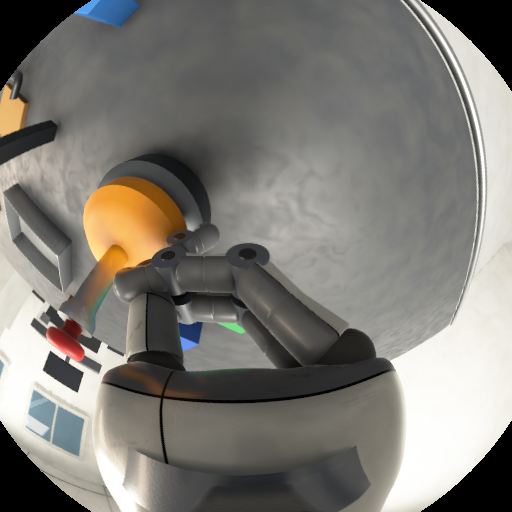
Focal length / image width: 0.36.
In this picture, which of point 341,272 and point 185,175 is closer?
point 185,175

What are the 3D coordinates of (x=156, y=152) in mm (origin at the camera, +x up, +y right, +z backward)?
(91, -88, -128)

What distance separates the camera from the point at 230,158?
136 millimetres

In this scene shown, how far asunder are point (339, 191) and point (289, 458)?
7.09 inches

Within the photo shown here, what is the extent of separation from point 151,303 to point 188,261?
23mm

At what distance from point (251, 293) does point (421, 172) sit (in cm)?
21.9

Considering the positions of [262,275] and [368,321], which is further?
[368,321]

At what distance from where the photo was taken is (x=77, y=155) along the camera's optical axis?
0.111 metres

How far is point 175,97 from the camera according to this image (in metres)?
0.098

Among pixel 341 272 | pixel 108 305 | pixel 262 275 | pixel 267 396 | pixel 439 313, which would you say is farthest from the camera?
pixel 439 313

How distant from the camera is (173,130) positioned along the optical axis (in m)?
0.117

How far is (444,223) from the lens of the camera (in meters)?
0.162

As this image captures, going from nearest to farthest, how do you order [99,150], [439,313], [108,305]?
[99,150] → [108,305] → [439,313]

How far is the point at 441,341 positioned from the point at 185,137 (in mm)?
4246

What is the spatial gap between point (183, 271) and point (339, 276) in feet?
0.689

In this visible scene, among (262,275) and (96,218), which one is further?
(96,218)

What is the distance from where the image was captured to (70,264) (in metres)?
0.207

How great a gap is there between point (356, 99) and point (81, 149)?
0.273m

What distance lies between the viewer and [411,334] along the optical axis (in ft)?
1.358

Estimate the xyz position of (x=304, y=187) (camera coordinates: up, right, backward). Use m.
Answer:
(0.061, 0.043, -0.152)

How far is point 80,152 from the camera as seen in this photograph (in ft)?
0.362

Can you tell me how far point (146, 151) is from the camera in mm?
126

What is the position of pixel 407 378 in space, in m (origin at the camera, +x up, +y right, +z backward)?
(-2.269, 2.806, -2.011)
